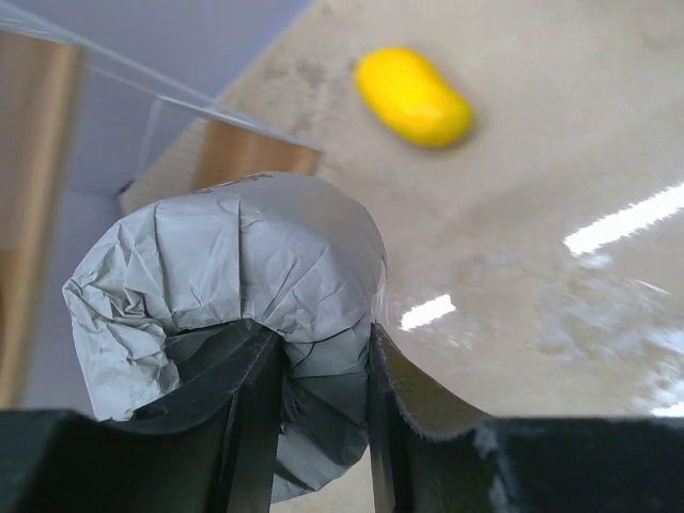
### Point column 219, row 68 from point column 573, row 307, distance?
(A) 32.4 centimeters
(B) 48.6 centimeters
B

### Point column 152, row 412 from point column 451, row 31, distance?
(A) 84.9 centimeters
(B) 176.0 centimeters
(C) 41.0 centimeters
C

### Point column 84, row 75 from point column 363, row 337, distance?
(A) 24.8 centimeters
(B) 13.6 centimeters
A

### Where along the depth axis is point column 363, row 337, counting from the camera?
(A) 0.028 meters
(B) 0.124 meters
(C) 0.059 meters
B

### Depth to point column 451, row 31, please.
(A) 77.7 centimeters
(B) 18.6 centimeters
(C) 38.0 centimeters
C

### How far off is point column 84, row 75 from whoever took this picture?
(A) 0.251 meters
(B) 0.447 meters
A

